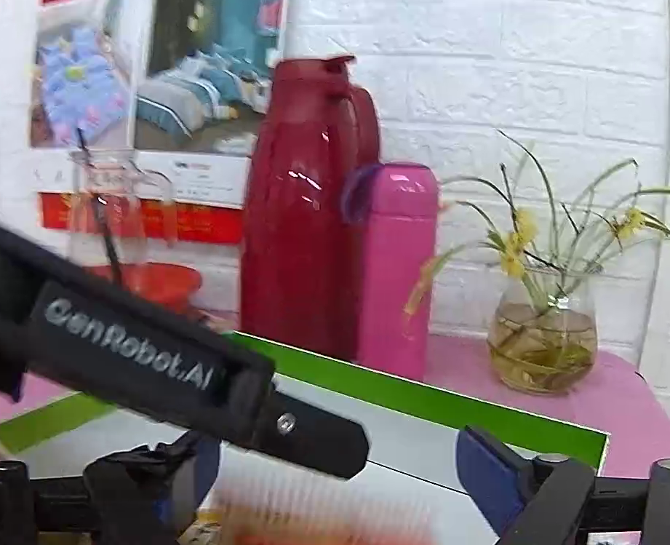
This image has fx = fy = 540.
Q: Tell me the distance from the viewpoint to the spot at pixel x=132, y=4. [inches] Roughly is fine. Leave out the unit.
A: 24
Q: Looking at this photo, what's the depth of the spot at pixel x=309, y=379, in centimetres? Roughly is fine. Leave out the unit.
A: 37
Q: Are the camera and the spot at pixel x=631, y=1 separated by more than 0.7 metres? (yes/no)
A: No.
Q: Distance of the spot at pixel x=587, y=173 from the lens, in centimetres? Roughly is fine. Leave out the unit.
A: 53
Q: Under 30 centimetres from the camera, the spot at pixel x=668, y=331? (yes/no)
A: No.
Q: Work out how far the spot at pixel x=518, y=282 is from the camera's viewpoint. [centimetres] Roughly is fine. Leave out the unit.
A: 49
